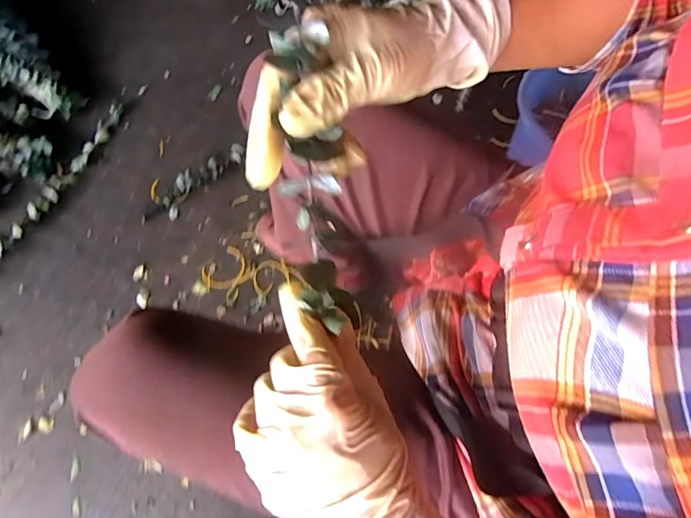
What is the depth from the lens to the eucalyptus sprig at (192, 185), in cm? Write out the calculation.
Opposite edges: (145, 222), (239, 144)
Real span across the line of sight ≈ 23.7 cm
Span in the image = √((239 − 145)² + (222 − 144)²) = 122 px
Focal length ≈ 440 px
Depth = focal length × real span ÷ span in the image = 440 × 23.7 ÷ 122 = 85.5 cm
